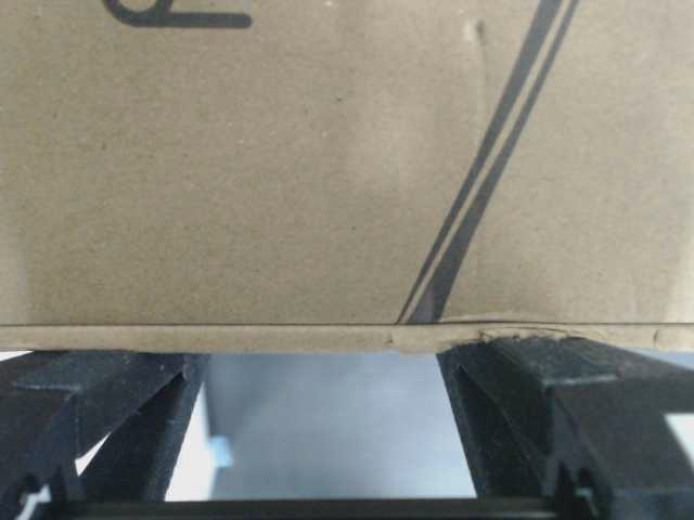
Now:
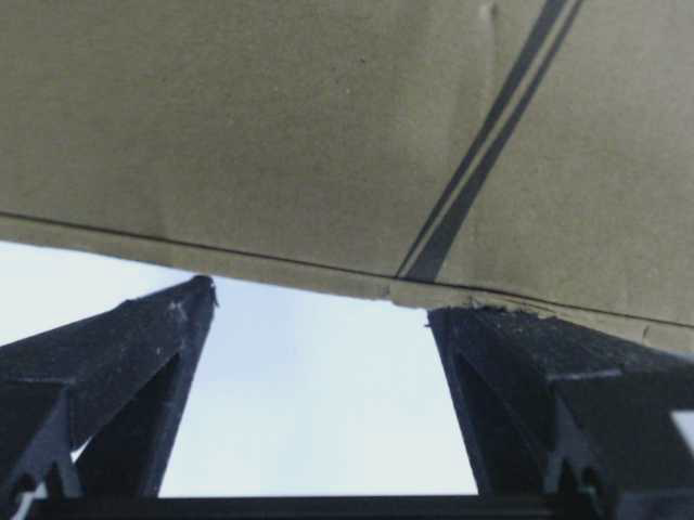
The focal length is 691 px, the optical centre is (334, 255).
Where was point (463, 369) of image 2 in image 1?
on the gripper
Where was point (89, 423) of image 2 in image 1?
on the gripper
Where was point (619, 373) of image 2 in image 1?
on the gripper
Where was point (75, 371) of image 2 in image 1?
on the gripper
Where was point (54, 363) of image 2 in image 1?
on the gripper
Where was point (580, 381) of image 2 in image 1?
on the gripper
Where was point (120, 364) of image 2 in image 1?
on the gripper
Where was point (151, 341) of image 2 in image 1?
on the gripper
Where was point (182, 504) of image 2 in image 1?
on the gripper
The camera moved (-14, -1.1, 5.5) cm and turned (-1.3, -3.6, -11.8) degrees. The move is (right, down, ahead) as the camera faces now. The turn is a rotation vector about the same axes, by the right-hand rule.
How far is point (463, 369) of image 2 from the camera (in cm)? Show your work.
In image 1: it moves with the camera, so can't triangulate
Depth: about 13.8 cm
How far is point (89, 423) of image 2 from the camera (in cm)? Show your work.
In image 1: it moves with the camera, so can't triangulate
Depth: about 9.3 cm
